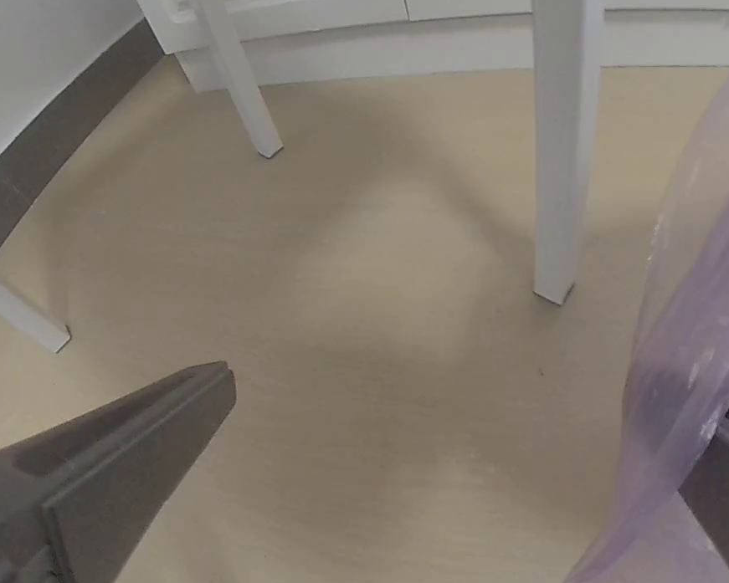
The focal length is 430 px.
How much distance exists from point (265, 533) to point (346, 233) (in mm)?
257

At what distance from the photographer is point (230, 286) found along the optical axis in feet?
1.377

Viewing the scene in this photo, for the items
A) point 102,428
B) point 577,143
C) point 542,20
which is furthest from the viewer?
point 577,143

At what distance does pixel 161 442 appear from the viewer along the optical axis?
82 millimetres

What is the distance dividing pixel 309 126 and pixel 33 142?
47.5 centimetres

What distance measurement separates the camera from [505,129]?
16.97 inches

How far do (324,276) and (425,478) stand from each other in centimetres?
19.0

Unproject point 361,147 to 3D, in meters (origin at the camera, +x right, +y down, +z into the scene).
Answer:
(-0.005, -0.162, 0.477)

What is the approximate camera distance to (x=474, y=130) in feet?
1.451

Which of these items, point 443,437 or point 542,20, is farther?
point 443,437

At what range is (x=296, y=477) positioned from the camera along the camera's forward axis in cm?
31.3

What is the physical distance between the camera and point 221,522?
30.8cm

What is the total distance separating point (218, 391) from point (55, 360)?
446 mm

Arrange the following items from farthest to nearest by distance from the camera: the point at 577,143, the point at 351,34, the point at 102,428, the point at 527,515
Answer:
the point at 351,34 → the point at 527,515 → the point at 577,143 → the point at 102,428

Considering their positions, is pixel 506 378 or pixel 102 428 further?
pixel 506 378

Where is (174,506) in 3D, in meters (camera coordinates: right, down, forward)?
(-0.144, 0.169, 0.322)

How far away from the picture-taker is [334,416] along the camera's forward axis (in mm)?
328

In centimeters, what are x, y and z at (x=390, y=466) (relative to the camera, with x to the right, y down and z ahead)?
(1.5, 12.0, 29.9)

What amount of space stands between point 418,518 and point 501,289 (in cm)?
17.7

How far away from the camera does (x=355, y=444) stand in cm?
31.3

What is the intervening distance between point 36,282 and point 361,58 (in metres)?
0.523

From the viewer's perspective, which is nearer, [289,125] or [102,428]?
[102,428]

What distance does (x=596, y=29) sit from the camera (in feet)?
0.456
